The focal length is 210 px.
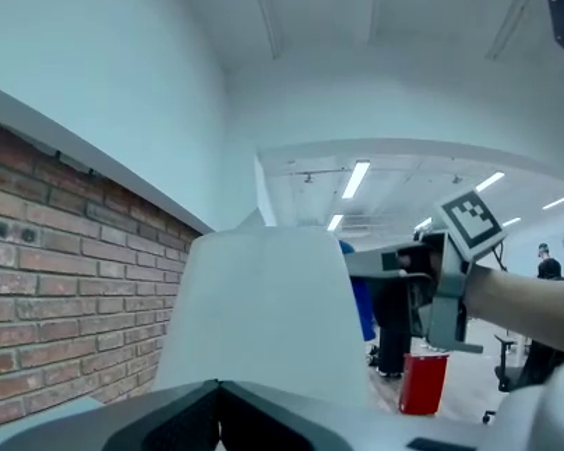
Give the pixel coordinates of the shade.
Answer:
(261, 314)

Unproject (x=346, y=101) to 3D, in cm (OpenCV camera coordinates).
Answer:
(56.1, -101.5, 173.0)

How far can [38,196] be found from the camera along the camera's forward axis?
0.999 feet

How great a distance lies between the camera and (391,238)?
6225 millimetres

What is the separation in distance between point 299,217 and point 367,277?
5431 millimetres

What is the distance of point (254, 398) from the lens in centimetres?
7.2

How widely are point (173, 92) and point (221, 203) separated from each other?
0.70 m

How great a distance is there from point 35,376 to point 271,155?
1.88 m

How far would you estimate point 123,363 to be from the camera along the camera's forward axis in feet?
1.54

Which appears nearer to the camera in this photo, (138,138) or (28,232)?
(28,232)

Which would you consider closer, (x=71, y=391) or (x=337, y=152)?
(x=71, y=391)

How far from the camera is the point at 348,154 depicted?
1.82m

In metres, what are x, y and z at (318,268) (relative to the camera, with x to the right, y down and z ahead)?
(0.026, 0.029, 0.145)

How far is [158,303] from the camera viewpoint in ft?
2.42

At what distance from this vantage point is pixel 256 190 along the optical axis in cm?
143.9

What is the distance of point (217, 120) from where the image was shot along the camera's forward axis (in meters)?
1.47

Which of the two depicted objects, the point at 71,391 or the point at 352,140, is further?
the point at 352,140

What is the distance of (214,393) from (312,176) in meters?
4.00
